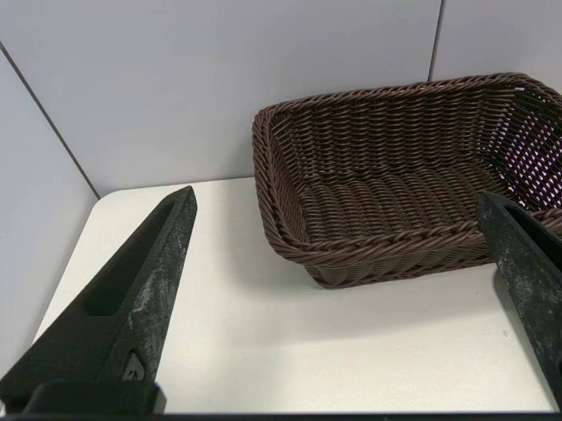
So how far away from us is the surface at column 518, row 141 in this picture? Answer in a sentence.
The z-distance from the camera to the surface at column 518, row 141 is 0.382 m.
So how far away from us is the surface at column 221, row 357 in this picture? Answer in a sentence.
The z-distance from the camera to the surface at column 221, row 357 is 0.315 m.
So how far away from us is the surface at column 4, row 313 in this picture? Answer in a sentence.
The z-distance from the camera to the surface at column 4, row 313 is 0.330 m.
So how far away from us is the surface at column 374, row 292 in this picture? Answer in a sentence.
The z-distance from the camera to the surface at column 374, row 292 is 0.339 m.
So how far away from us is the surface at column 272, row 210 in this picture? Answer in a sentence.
The z-distance from the camera to the surface at column 272, row 210 is 0.287 m.
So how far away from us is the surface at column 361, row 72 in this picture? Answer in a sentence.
The z-distance from the camera to the surface at column 361, row 72 is 0.378 m.
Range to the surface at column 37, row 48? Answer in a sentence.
As far as I can tell, the surface at column 37, row 48 is 0.358 m from the camera.
